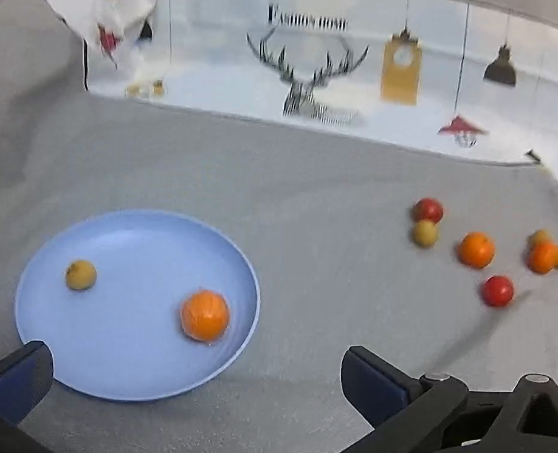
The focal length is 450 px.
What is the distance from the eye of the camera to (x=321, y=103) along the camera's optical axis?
0.66m

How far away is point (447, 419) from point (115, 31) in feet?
2.27

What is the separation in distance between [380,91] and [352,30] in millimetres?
105

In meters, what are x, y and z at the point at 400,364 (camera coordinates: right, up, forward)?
(0.099, -0.107, 0.342)

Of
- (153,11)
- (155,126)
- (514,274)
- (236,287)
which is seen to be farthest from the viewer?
(153,11)

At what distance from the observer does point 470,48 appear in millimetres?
622

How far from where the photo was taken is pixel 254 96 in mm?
657

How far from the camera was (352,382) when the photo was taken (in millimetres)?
125

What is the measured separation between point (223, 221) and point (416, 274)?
19.7 cm

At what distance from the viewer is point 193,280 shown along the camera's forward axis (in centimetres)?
37.5

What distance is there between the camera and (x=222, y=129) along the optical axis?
58.0 centimetres

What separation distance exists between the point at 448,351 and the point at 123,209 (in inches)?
13.25

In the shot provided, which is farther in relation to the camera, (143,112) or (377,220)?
(143,112)

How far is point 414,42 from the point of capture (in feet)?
2.10

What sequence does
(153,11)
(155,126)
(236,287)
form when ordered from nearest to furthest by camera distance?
(236,287) → (155,126) → (153,11)

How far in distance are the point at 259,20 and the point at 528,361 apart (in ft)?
1.94

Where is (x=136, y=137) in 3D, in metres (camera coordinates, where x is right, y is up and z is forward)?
(-0.177, 0.113, 0.545)

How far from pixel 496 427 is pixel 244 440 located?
9.56 inches

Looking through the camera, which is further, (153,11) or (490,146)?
(153,11)

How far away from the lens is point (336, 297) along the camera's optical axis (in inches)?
15.47

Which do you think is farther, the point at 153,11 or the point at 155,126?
the point at 153,11

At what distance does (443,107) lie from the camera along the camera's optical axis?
2.197ft

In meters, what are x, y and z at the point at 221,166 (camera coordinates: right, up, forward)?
(-0.065, 0.069, 0.520)
